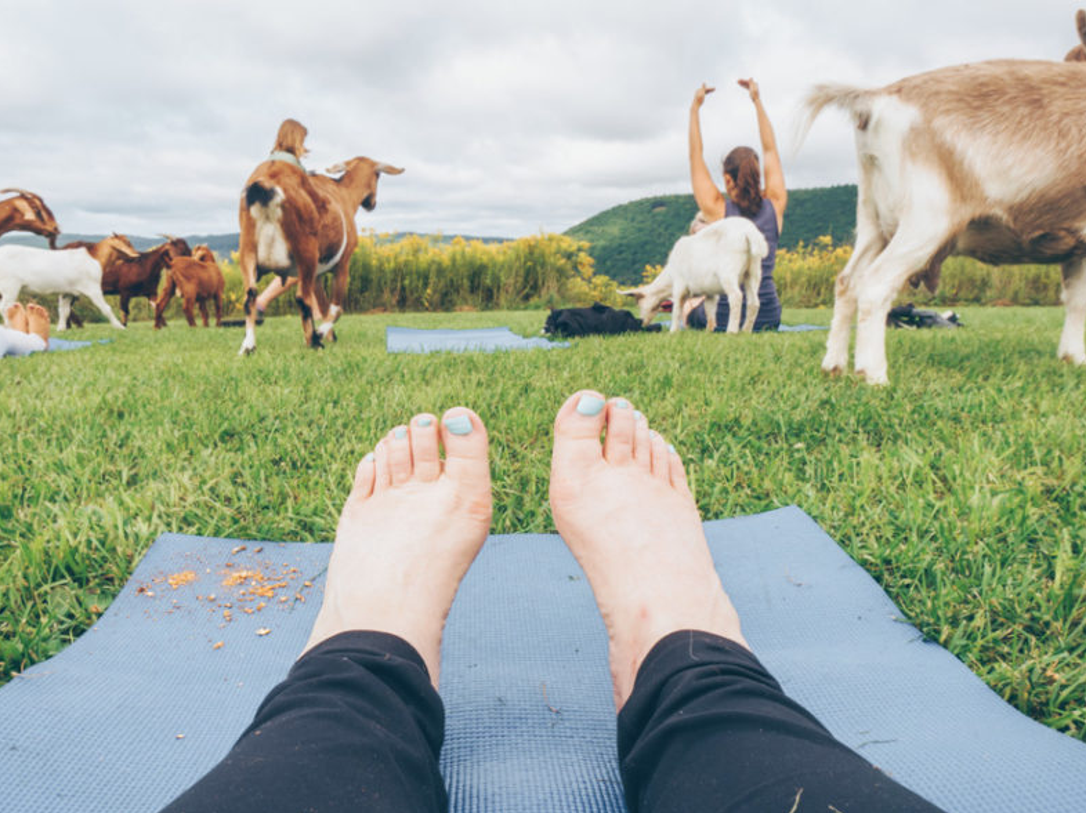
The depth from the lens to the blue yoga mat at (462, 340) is 16 ft.
